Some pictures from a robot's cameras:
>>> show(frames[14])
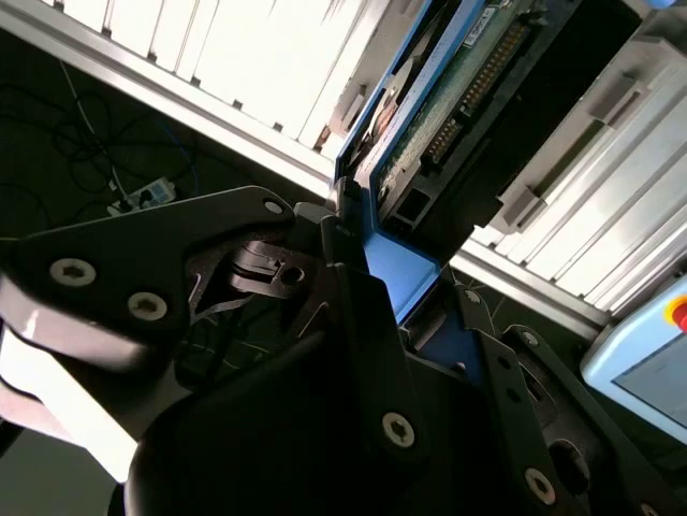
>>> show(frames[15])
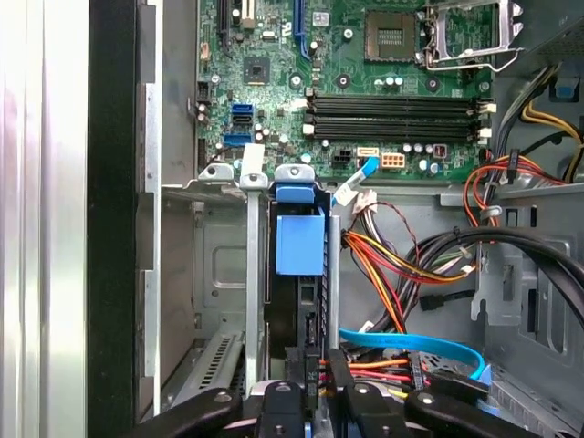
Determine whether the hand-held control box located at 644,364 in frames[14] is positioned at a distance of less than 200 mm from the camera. no
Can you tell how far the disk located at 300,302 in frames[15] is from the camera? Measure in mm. 164
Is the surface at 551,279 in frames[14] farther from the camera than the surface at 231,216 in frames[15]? yes
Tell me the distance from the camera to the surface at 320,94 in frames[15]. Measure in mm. 289
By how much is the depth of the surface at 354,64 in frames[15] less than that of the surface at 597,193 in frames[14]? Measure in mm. 94
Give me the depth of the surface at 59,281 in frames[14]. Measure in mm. 66
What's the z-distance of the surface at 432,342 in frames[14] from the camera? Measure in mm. 121
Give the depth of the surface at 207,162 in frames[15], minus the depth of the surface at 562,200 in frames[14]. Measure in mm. -106
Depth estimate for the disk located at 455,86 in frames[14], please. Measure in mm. 123
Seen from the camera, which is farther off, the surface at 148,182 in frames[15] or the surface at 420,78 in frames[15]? surface at 420,78 in frames[15]
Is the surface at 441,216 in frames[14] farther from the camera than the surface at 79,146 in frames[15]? no
